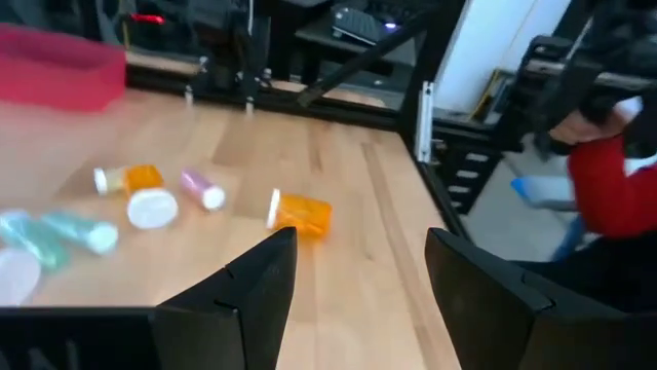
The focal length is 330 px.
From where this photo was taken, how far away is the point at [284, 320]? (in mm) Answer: Roughly 92 mm.
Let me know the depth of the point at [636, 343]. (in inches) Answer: Looks like 1.5 in.
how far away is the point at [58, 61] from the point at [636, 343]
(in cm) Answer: 73.9 cm
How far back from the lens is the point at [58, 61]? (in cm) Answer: 54.4 cm, roughly.
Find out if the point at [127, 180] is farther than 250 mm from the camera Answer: Yes.
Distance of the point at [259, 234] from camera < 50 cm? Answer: Yes.
